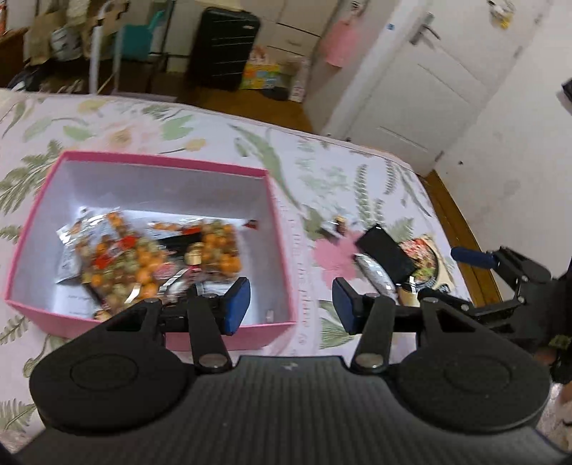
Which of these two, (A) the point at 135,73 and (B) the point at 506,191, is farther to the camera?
(B) the point at 506,191

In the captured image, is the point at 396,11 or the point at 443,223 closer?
the point at 396,11

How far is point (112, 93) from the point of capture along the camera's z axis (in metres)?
1.04

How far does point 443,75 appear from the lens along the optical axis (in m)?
1.25

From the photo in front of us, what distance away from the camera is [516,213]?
120.6 centimetres

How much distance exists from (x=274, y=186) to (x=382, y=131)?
1.35 metres

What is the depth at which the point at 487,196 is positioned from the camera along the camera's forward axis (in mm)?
1429

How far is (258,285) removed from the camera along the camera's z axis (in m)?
0.34

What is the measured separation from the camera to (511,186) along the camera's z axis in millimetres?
1245

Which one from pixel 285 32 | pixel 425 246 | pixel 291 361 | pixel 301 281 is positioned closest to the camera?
pixel 291 361

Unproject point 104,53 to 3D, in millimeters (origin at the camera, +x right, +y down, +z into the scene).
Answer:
(-1010, -915, 975)

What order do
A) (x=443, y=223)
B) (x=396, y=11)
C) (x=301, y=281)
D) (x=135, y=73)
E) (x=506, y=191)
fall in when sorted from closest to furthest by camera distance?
(x=301, y=281) < (x=396, y=11) < (x=135, y=73) < (x=506, y=191) < (x=443, y=223)

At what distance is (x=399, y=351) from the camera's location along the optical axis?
367 mm

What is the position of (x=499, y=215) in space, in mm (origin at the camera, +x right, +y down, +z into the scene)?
(1355, -33, 1330)

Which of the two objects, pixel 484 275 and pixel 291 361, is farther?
pixel 484 275

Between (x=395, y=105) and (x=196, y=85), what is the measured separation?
125.2 cm

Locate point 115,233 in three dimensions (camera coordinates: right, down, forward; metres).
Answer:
(-0.210, 0.015, 0.276)

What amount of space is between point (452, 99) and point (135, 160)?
182.2 cm

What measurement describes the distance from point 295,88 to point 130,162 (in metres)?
1.76

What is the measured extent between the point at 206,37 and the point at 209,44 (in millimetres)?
56

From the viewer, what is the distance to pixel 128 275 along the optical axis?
9.37 inches

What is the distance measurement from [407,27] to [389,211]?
45.18 inches

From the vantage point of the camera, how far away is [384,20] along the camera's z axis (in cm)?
103.5
